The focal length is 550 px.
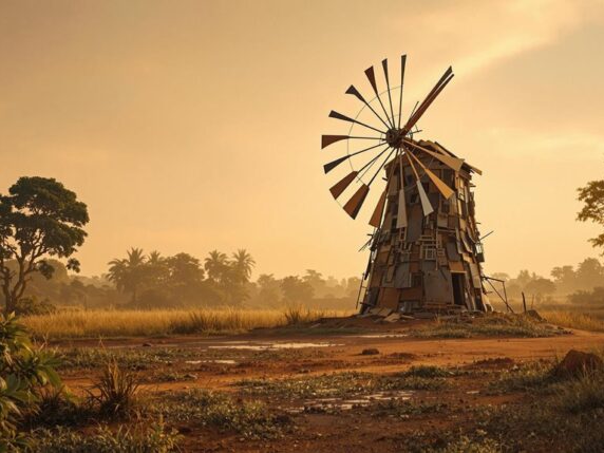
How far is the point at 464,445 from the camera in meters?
6.03

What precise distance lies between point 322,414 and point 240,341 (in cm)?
1403

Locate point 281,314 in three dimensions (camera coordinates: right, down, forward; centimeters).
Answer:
(-120, 521, 3296)

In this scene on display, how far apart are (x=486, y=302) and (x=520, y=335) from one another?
10627 mm

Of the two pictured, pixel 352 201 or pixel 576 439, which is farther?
pixel 352 201

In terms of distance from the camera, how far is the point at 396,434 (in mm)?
7061

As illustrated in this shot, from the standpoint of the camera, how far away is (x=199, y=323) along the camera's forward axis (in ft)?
88.5

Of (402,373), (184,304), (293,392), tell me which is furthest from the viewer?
(184,304)

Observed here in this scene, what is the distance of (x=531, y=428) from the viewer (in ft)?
22.6

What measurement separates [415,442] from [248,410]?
8.30 feet

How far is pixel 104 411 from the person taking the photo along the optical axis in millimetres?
7726

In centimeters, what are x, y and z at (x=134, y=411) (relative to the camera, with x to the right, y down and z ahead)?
(-231, 256, 780)

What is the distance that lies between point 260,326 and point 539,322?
47.6 ft

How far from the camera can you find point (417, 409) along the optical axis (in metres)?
8.26

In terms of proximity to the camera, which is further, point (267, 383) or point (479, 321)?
point (479, 321)

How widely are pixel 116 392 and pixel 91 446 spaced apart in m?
1.52

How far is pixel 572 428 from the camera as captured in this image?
6.58m

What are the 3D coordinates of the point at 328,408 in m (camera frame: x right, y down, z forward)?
(0.42, 2.82, 8.57)

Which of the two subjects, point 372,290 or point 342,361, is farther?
point 372,290

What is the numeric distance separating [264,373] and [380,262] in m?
20.9

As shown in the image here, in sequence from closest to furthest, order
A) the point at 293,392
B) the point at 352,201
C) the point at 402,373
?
the point at 293,392 < the point at 402,373 < the point at 352,201

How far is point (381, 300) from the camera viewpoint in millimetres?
32172

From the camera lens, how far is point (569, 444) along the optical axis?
20.1ft
